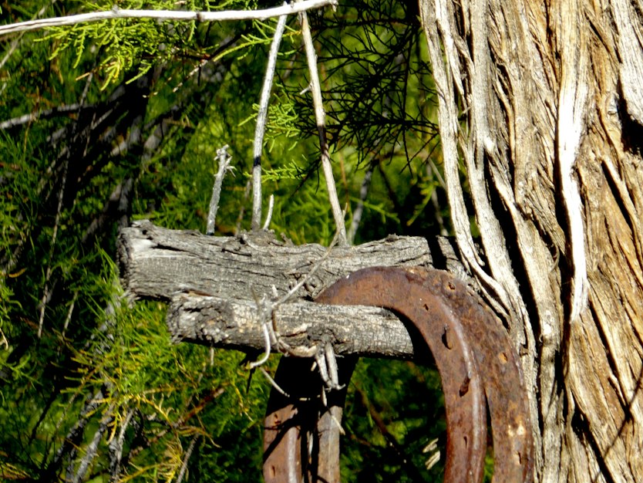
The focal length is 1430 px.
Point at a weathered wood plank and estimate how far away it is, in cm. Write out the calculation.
Location: (288, 327)
Endpoints: (166, 319), (412, 339)
Size in pixels = sqrt((412 - 166)^2 + (339 - 319)^2) = 247 px
Real size ≈ 10.0 cm
Depth = focal length * real size / size in pixels = 1430 * 10.0 / 247 = 57.9 cm
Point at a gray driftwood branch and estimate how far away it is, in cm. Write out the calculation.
Location: (260, 289)
Endpoints: (122, 274), (464, 280)
Size in pixels = sqrt((464 - 122)^2 + (280 - 274)^2) = 342 px
Real size ≈ 14.5 cm
Depth = focal length * real size / size in pixels = 1430 * 14.5 / 342 = 60.6 cm
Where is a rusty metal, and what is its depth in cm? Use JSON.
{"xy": [465, 403], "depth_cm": 59.1}
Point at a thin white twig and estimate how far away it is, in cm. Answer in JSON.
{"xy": [271, 77], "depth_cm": 67.5}
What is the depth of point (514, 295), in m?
0.607
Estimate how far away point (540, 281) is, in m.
0.598
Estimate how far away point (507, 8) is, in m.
0.618
